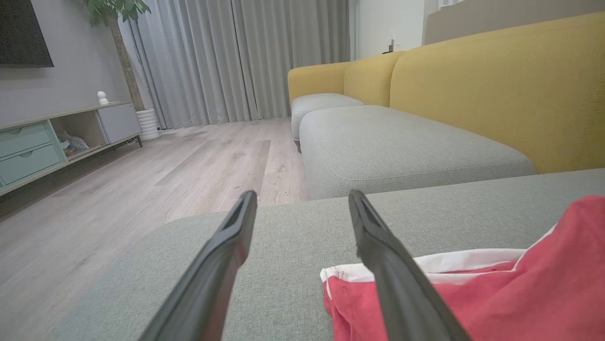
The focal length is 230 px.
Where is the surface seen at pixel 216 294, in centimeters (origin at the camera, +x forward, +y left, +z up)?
(6.5, 2.4, -3.3)

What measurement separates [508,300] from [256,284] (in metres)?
0.209

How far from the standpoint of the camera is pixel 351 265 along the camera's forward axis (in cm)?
22.7

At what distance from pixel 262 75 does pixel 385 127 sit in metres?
2.956

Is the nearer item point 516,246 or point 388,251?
point 388,251

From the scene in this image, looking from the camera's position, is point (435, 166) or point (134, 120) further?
point (134, 120)

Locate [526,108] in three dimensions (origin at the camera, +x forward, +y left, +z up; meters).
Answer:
(0.625, -0.637, 0.202)

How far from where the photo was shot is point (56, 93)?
1.894 meters

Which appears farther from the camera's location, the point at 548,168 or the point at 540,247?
the point at 548,168

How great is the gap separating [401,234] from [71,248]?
4.314 feet

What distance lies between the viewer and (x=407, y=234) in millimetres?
280

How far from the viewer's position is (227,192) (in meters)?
1.300

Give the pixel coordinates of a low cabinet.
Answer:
(38,142)

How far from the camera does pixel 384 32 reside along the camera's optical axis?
84.39 inches

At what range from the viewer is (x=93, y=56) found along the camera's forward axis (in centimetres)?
232.6

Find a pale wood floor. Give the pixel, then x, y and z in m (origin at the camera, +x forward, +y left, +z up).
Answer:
(142, 189), at (1.460, 1.024, -0.062)

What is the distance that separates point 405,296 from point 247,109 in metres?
3.721

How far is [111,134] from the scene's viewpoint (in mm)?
2083

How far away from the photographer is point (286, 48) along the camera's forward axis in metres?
3.237
